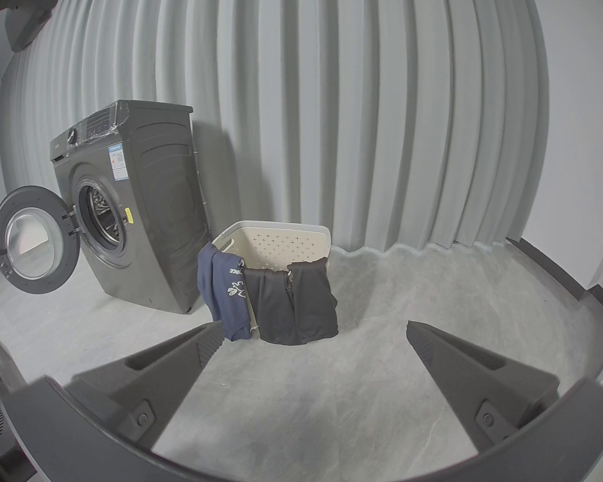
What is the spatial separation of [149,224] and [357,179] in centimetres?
91.6

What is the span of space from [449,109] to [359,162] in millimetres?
558

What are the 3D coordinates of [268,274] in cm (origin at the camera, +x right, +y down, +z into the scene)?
(-8.8, 9.1, 53.5)

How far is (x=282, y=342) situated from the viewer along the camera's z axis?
626 mm

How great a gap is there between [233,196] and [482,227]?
1.676 meters

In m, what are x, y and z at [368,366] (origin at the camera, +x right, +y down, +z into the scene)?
(0.217, 0.423, 0.578)

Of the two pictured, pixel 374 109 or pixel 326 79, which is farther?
pixel 374 109

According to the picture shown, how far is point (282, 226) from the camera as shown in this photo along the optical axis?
0.749 metres

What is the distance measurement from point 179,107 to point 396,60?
0.993m

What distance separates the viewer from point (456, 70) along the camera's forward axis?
0.630 m

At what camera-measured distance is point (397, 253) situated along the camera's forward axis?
1.150 metres

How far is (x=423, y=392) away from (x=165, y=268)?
38.02 inches

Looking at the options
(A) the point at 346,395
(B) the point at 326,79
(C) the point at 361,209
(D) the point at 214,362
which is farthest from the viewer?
(C) the point at 361,209

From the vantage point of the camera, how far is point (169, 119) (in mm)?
576

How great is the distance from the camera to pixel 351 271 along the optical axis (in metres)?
1.028

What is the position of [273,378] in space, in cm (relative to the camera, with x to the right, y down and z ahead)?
(-9.1, 44.3, 56.3)

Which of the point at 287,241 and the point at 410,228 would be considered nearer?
the point at 287,241

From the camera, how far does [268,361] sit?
2.020 feet

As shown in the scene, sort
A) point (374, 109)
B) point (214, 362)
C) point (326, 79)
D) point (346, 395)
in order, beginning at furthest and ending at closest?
1. point (374, 109)
2. point (326, 79)
3. point (214, 362)
4. point (346, 395)

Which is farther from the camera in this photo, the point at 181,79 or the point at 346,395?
the point at 181,79

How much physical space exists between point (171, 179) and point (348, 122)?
2.713 ft

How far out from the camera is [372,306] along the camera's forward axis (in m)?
0.810

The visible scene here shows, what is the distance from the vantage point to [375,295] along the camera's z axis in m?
0.862
